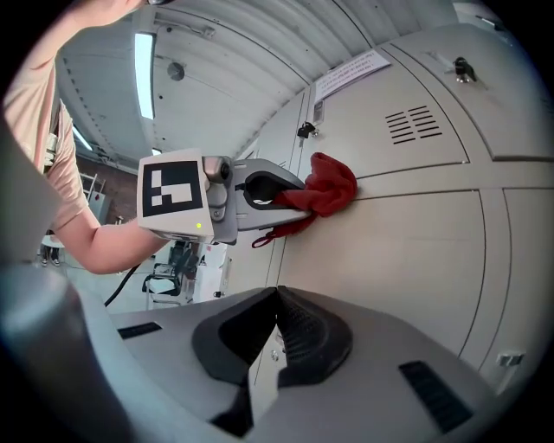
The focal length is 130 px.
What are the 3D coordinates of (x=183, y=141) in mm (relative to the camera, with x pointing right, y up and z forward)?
(-1822, 1568, 1982)

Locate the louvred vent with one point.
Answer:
(417, 124)

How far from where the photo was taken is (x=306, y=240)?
0.646ft

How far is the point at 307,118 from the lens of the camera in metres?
0.280

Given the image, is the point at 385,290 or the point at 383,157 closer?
the point at 385,290

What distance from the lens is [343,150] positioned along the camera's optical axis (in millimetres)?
181

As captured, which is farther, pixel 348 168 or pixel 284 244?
pixel 284 244

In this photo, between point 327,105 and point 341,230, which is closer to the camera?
point 341,230

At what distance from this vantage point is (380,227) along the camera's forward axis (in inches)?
4.74

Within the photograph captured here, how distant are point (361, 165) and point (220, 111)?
2.110 metres

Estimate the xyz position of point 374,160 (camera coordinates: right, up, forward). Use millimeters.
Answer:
(126, 80, 139)

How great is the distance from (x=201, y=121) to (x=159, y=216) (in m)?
2.400

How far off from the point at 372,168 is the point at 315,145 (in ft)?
0.441

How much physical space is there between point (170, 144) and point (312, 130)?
10.686ft

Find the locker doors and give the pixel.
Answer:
[407,252]

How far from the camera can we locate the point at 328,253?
0.537ft

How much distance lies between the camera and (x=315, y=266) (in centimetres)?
17.4

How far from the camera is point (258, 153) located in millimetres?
476

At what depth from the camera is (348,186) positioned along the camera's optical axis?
13.4cm
